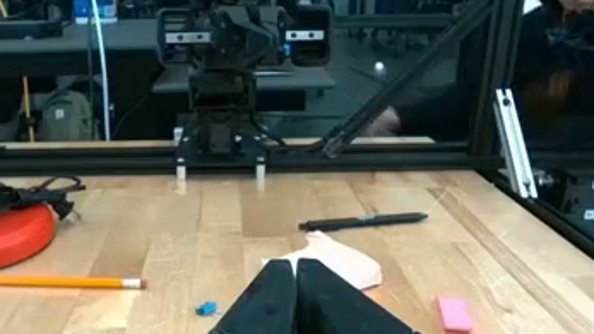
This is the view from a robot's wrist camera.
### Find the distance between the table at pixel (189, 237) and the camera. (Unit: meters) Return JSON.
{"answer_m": 0.562}

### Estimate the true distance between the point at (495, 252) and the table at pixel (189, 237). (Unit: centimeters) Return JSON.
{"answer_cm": 30.2}

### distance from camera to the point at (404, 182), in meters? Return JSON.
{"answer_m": 0.754}

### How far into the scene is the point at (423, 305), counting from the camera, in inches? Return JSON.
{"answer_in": 18.2}

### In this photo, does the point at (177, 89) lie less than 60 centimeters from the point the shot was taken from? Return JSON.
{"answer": false}

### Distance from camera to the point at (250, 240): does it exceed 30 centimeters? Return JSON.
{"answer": true}

